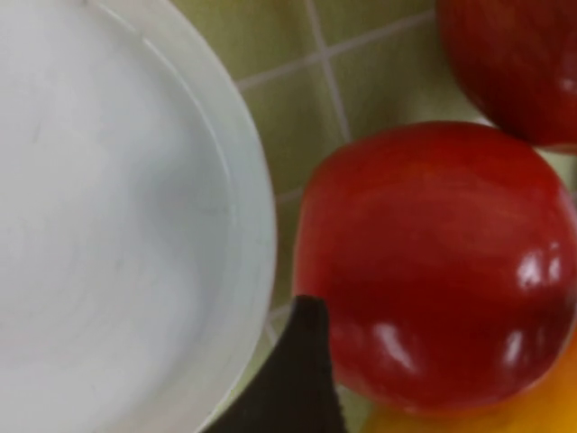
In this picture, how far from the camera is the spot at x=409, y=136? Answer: About 13.5cm.
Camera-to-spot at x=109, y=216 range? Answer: Maybe 17.5cm.
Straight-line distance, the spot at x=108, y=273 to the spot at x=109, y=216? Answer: ~1.9cm
